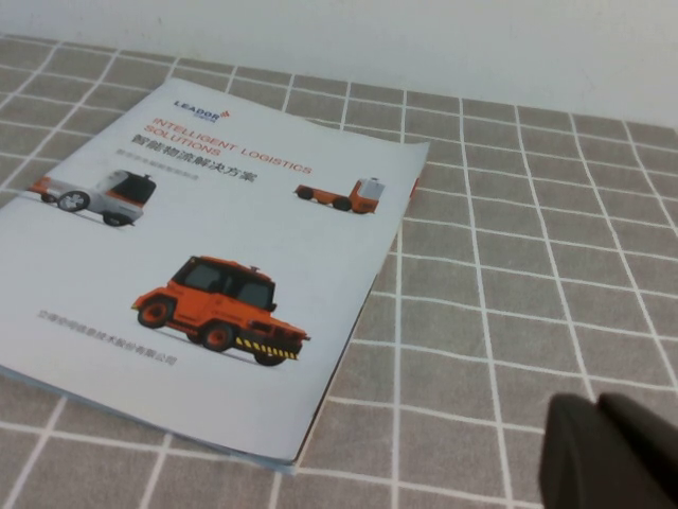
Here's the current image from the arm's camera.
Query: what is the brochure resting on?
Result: it's lying on a grey surface with a grid of pale lines.
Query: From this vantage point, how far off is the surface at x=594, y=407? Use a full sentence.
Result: The depth of the surface at x=594, y=407 is 10.7 centimetres.
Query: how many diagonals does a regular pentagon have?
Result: a regular pentagon has five diagonals.
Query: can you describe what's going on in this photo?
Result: a glossy white brochure with pictures of orange and white vehicles is lying on a grey surface marked with a grid of pale lines. its cover has english and chinese text about intelligent logistics solutions. a dark, blurry shape pokes in at the bottom right corner, probably part of the gripper.
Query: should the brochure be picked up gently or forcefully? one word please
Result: gently
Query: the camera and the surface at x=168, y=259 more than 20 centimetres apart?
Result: Yep
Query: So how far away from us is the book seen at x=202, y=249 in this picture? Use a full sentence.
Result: From the lens, the book seen at x=202, y=249 is about 36.9 centimetres away.
